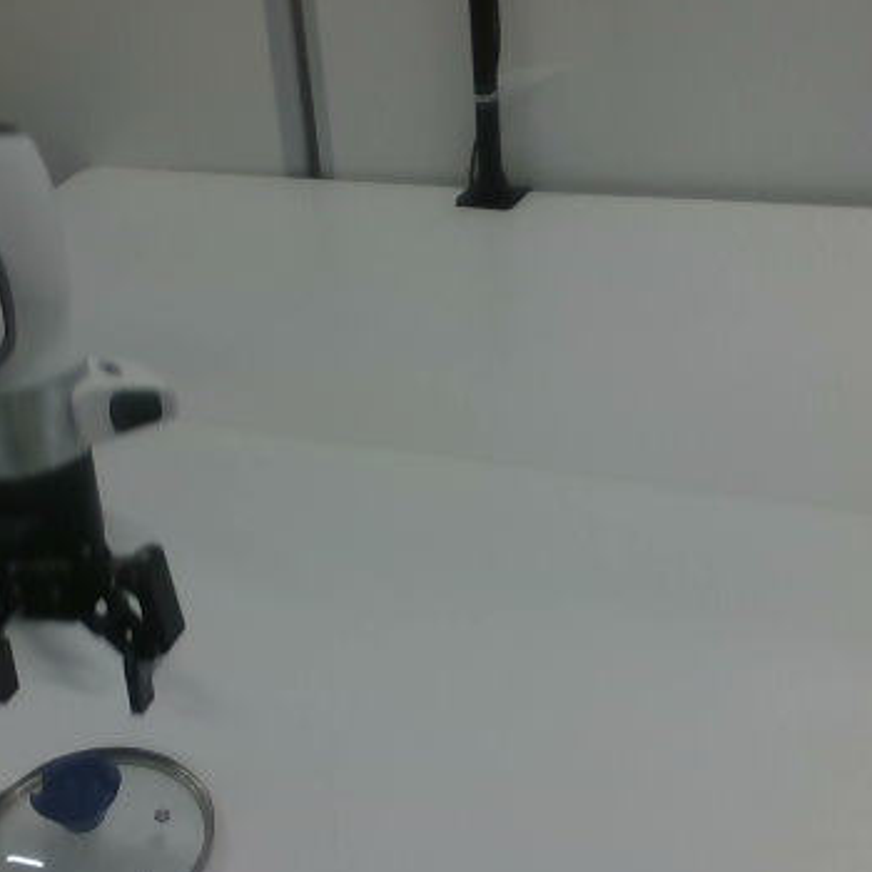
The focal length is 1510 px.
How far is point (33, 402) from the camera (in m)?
0.797
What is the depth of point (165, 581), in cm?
87.1
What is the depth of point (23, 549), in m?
0.836
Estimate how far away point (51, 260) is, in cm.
78.5
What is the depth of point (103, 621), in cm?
86.7
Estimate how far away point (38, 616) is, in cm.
88.6
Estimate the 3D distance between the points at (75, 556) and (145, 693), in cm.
9.6
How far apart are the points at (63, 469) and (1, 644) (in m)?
0.143
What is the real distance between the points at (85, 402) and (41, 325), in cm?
5.1
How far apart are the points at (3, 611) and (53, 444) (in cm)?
12.6
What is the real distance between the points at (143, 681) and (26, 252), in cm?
26.5
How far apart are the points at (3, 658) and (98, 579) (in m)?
0.104
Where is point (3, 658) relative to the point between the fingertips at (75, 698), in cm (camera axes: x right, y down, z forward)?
-4.5, -2.4, 0.3
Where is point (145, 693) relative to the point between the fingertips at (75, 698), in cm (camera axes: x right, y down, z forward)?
4.5, -0.6, -2.8
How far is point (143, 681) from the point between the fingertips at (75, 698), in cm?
5.6
